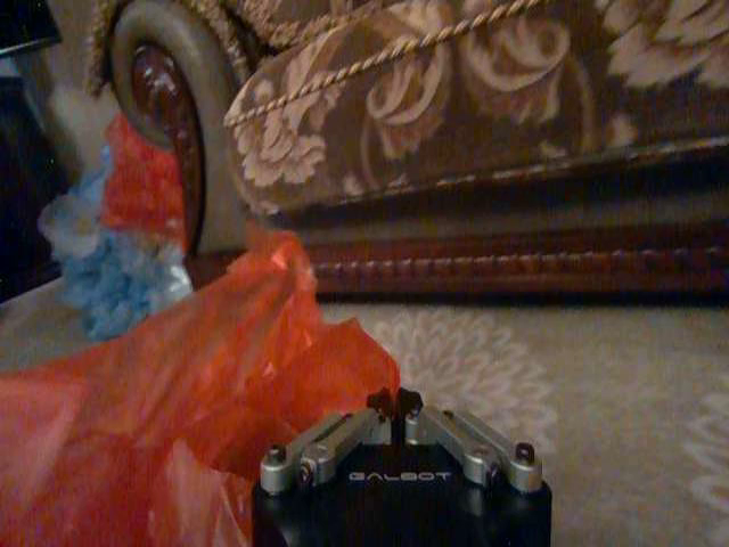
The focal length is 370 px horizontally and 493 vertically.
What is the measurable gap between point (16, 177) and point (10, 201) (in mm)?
88

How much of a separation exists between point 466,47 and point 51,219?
4.348ft

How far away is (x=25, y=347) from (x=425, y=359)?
1347 millimetres

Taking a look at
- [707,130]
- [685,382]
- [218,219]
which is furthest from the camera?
[218,219]

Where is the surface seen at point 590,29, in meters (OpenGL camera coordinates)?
(0.278, 0.237, -0.459)

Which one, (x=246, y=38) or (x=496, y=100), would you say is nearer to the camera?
(x=496, y=100)

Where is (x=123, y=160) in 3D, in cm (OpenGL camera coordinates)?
(-82.1, 30.7, -123.1)

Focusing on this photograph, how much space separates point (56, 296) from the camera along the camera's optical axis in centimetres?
150.8

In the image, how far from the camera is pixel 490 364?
699 mm

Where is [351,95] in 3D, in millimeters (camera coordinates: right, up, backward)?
(-28, 228, -601)

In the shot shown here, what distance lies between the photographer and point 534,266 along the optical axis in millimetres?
665

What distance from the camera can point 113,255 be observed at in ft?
3.664

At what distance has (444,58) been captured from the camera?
0.534 metres

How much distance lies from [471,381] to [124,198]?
1.025m

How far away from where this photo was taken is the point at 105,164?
1276 millimetres

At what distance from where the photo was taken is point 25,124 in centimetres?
176.6

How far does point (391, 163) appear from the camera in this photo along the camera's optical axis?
1.981ft

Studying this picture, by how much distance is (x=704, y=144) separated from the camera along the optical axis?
44.8 cm

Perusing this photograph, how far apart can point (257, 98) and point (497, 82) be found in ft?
1.372

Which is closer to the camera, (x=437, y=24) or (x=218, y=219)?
(x=437, y=24)

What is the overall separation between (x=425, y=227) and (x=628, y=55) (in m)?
0.369

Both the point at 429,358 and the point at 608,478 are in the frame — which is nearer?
the point at 608,478

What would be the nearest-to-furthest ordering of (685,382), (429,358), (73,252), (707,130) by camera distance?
(707,130), (685,382), (429,358), (73,252)
